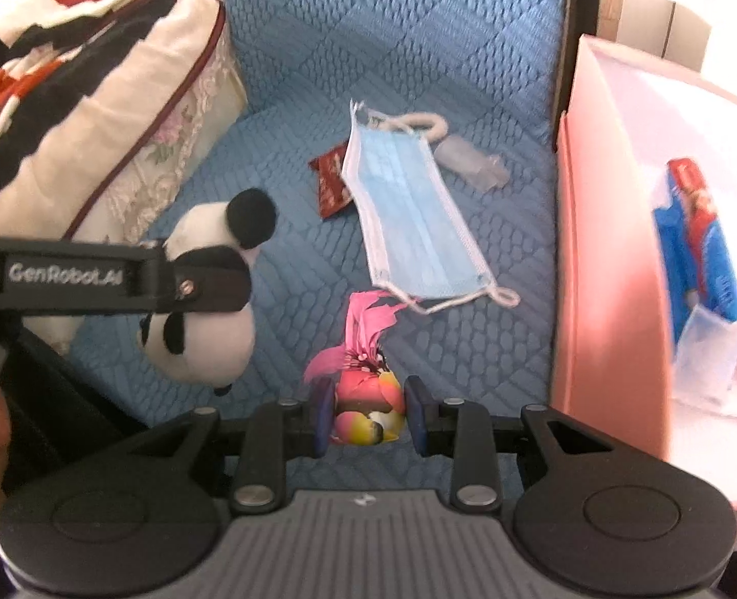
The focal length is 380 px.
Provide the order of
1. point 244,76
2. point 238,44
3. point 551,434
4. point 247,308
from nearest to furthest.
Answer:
point 551,434
point 247,308
point 238,44
point 244,76

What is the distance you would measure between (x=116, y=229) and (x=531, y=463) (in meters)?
0.370

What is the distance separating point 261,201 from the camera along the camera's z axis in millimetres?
188

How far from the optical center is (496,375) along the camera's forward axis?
0.214m

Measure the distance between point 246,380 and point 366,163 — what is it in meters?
0.187

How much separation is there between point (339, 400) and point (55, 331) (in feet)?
0.997

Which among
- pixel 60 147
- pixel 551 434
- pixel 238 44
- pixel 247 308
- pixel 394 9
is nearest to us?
pixel 551 434

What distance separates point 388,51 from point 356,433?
1.224 feet

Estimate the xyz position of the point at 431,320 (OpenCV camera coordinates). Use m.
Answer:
(0.040, 0.013, 0.239)

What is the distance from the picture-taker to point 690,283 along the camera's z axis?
0.177 m

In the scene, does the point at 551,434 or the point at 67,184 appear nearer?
the point at 551,434

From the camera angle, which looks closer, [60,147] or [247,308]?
[247,308]

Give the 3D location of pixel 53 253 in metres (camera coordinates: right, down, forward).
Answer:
(-0.083, -0.012, 0.074)

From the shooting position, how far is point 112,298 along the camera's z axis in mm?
89

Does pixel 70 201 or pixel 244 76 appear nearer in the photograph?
pixel 70 201

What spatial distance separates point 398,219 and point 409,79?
193 millimetres

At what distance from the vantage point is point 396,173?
1.004ft

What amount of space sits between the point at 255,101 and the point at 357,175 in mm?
241

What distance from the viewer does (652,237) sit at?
0.349 ft

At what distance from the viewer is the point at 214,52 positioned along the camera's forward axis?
33.5cm

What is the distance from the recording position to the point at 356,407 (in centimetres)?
12.8

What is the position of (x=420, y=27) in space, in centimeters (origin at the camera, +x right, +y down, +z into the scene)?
(5.1, -26.6, 30.1)

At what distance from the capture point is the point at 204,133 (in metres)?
0.366
